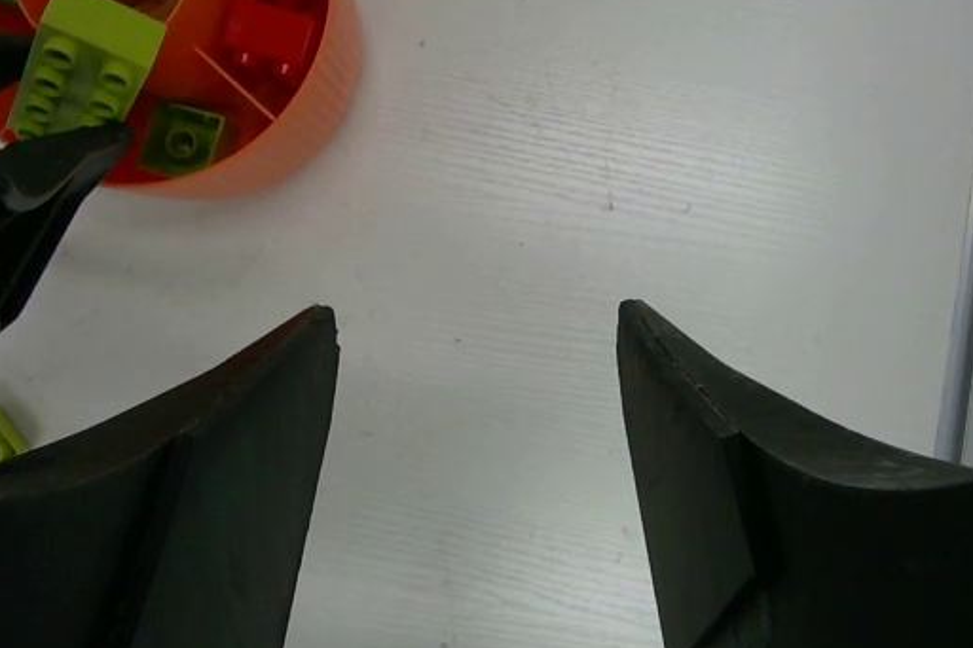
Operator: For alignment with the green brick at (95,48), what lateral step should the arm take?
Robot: From here, 5 inches left.
